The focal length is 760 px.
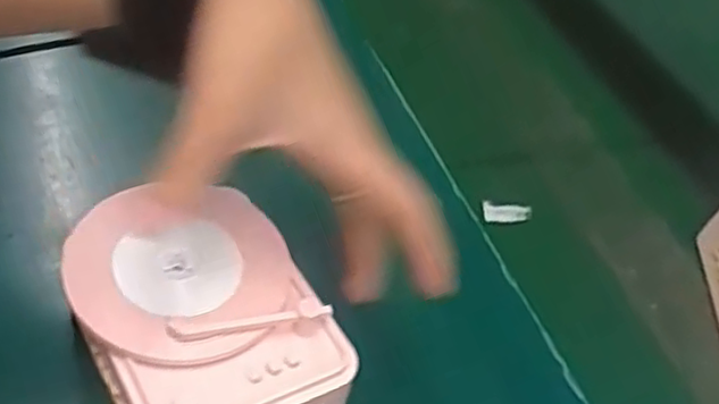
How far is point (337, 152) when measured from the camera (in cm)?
30.7

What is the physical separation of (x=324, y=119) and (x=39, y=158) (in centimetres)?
21.7

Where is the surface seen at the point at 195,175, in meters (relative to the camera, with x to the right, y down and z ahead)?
(-0.066, -0.011, 0.297)

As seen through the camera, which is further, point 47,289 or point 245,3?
point 47,289

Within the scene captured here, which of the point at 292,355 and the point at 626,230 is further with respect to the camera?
the point at 626,230

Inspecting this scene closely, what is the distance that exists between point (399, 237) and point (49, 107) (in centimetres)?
25.7

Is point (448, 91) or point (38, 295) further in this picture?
point (448, 91)

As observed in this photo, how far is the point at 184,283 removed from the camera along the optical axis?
330 millimetres

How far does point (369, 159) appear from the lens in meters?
0.318

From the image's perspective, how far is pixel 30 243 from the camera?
1.268 ft

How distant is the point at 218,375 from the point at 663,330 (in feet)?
0.866

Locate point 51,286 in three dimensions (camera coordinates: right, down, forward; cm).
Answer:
(-16.5, 4.5, 38.2)

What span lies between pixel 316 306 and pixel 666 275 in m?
0.246

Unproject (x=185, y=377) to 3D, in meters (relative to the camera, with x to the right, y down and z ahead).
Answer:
(-0.072, 0.072, 0.303)

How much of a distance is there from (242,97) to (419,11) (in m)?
0.459

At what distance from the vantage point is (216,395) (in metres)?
0.301

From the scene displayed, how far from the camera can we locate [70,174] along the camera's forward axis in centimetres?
42.5

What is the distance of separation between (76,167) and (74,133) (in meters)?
0.032

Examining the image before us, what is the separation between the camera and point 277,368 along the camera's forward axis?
31.6 centimetres

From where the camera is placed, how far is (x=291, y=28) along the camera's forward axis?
0.943 ft

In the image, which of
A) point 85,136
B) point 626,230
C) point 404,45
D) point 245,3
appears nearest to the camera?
point 245,3

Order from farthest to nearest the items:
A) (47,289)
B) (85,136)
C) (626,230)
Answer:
(626,230) → (85,136) → (47,289)

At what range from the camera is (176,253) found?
1.114 ft
